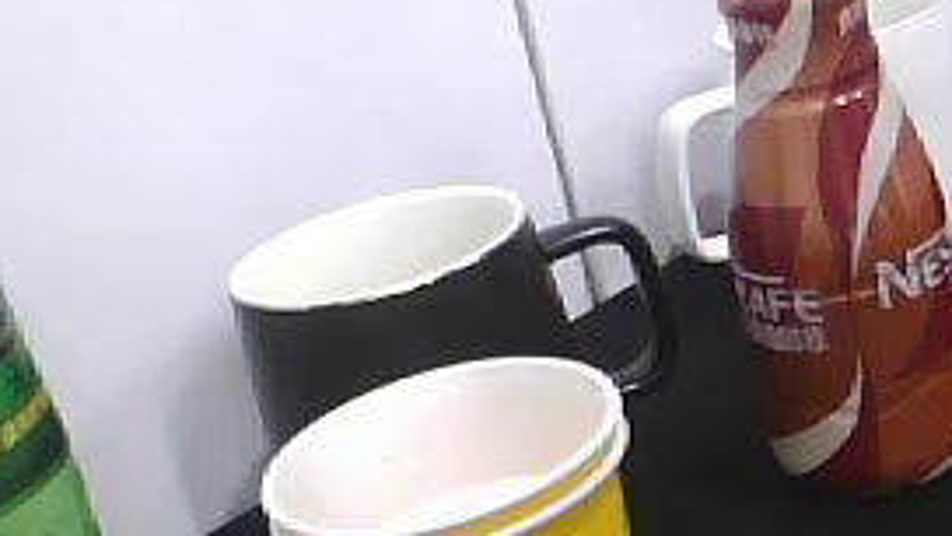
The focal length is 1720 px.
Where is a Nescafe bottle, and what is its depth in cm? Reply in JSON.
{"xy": [841, 250], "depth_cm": 41.8}
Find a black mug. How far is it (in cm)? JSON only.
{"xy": [414, 282], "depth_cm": 42.4}
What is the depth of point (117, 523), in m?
0.492
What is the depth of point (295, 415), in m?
0.437
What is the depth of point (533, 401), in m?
0.351
